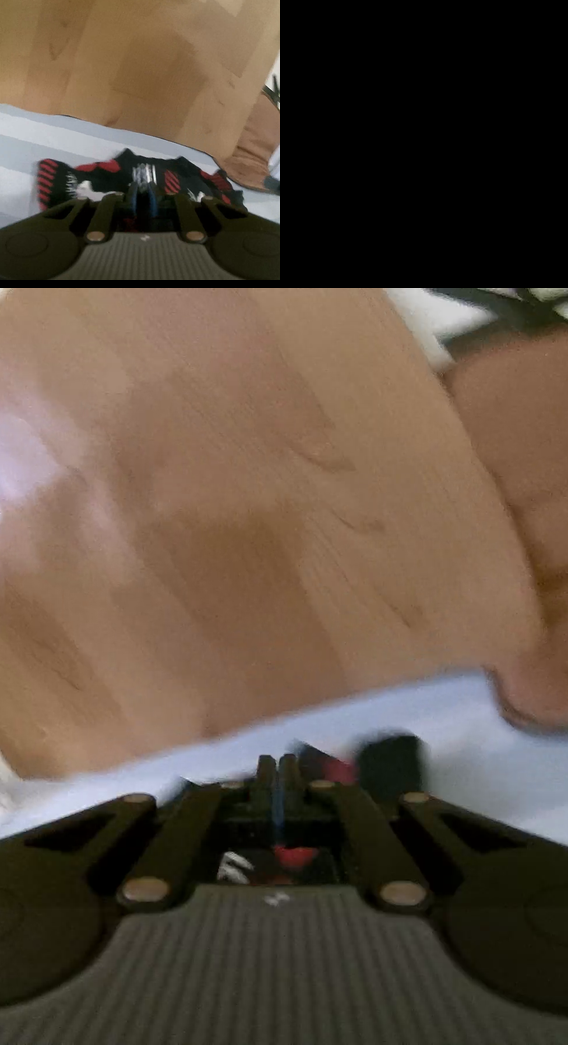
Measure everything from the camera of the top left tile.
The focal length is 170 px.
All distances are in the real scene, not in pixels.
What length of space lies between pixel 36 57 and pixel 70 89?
9.9 centimetres

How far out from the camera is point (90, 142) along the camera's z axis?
0.276m

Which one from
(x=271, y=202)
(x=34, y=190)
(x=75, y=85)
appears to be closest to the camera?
(x=34, y=190)

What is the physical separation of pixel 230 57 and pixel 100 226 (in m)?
0.398

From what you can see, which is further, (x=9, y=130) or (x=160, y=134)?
(x=160, y=134)

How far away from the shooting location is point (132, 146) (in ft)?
1.046

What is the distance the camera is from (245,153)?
0.470 metres

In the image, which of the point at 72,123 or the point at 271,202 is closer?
the point at 72,123

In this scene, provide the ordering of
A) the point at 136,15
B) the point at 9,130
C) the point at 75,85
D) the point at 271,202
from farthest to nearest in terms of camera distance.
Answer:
the point at 271,202 > the point at 75,85 > the point at 136,15 > the point at 9,130

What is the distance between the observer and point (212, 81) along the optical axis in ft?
1.117

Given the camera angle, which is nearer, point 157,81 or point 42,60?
point 42,60

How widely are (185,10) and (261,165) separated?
1.874 feet

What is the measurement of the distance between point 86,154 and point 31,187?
10.4 centimetres

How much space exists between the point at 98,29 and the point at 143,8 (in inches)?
3.38

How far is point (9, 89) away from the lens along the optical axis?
0.260 metres

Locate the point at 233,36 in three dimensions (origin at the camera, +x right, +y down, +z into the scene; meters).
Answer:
(0.200, -0.229, 0.279)

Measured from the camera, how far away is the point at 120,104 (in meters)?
0.340

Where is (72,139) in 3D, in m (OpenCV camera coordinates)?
(-0.110, -0.002, 0.262)

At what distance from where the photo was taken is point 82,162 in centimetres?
23.0

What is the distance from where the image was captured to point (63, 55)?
0.258m

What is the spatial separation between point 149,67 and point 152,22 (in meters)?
0.090

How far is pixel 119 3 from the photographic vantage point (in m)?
0.216

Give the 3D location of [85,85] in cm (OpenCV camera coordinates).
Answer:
(-10.4, -10.6, 30.4)
